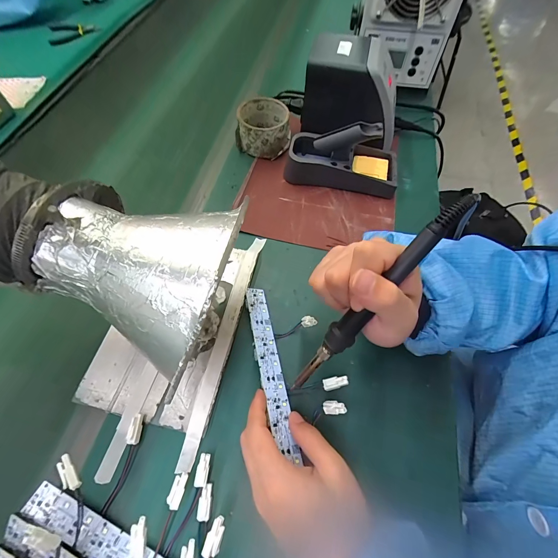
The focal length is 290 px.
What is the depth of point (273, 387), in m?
0.297
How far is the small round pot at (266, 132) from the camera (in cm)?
47.7
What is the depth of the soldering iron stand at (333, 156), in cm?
43.0
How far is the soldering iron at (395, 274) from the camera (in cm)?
21.6
